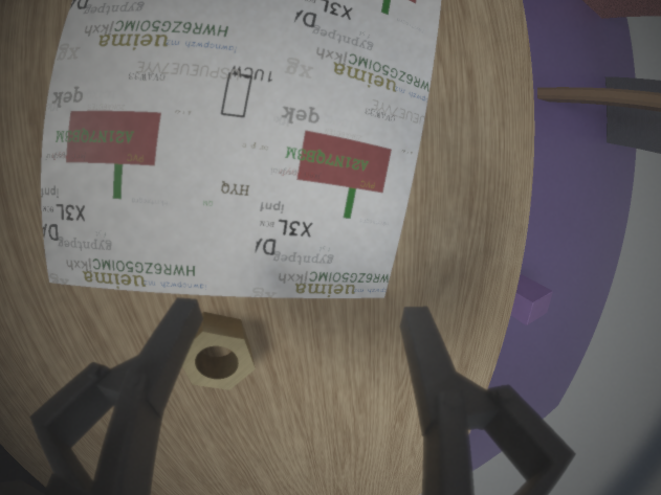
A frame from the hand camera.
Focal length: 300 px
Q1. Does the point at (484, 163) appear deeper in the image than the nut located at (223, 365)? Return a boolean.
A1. True

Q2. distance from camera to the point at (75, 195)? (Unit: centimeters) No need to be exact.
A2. 11

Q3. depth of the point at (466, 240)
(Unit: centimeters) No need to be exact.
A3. 21

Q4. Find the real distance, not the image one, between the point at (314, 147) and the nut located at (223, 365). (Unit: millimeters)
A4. 134

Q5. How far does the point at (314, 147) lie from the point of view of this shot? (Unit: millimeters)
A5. 148

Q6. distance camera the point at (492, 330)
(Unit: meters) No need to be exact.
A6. 0.26

